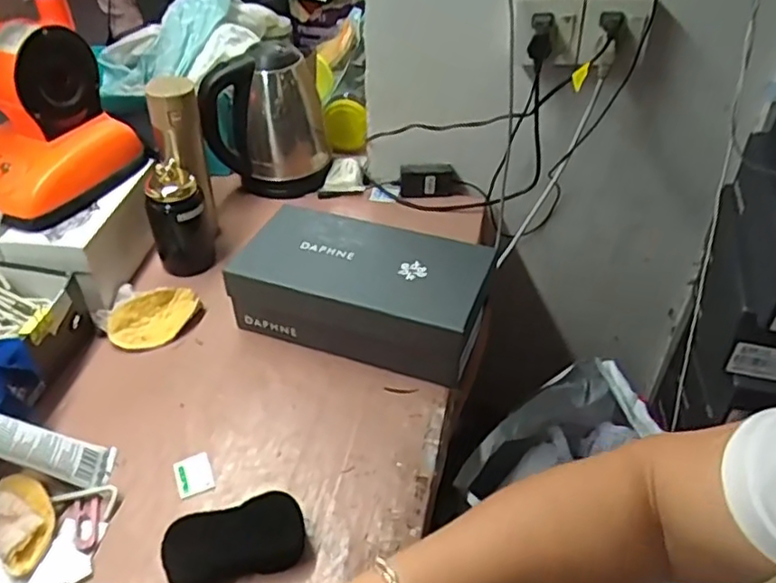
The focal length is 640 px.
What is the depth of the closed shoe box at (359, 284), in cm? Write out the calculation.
Edges: (223, 268), (478, 329)
True size ≈ 33.0 cm
Apparent size = √((478 - 223)² + (329 - 268)²) = 262 px
Depth = focal length × true size / apparent size = 640 × 33.0 / 262 = 80.6 cm
